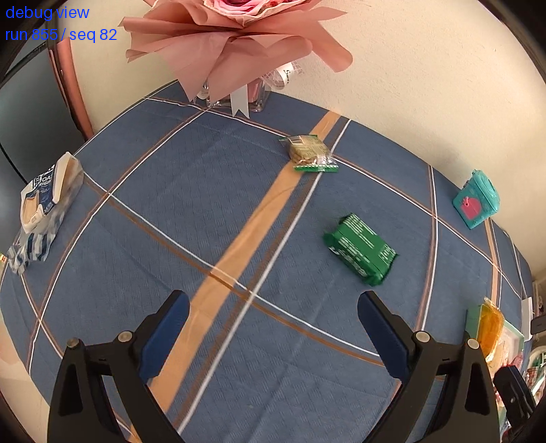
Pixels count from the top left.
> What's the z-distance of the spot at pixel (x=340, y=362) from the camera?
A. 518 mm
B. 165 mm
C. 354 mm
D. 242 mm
B
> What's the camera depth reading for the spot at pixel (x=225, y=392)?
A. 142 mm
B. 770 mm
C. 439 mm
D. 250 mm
A
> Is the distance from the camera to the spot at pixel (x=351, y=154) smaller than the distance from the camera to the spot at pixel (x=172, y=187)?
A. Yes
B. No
B
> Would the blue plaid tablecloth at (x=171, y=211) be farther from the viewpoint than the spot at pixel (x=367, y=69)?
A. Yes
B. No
B
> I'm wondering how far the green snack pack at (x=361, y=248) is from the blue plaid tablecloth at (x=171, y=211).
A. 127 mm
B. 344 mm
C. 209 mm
C
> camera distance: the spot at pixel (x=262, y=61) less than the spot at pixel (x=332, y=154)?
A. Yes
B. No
A
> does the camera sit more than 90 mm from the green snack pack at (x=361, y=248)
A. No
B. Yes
B
